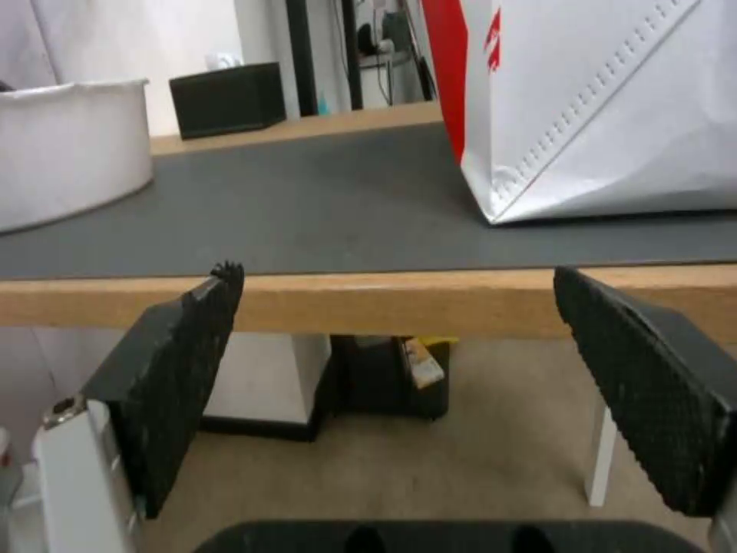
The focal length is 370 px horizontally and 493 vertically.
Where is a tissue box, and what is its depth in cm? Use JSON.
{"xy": [229, 99], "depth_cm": 76.9}
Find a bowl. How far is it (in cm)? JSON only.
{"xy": [70, 146], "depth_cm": 37.1}
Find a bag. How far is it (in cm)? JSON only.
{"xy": [599, 108], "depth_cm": 20.8}
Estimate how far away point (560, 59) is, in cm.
20.6
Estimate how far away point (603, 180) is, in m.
0.219
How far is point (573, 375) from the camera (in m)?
1.281
